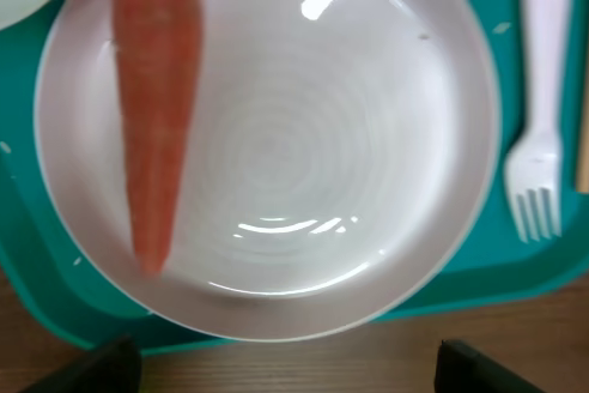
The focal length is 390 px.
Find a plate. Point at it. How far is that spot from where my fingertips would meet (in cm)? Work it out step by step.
Where the fingertips would meet: pixel (285, 354), depth ≈ 9.5 cm
Plate: pixel (340, 162), depth ≈ 18.0 cm
Forward = object depth − fingertip depth = 18.0 − 9.5 = 8.5 cm
Right of the fingertips ≈ 2.4 cm
Down from the fingertips ≈ -5.9 cm
Total distance = √(forward² + right² + down²) = √(8.5² + 2.4² + (-5.9)²) = 10.6 cm
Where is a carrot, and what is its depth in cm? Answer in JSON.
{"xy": [157, 24], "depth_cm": 14.7}
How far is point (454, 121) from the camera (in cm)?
17.0
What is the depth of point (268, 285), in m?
0.209
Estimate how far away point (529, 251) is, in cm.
20.9
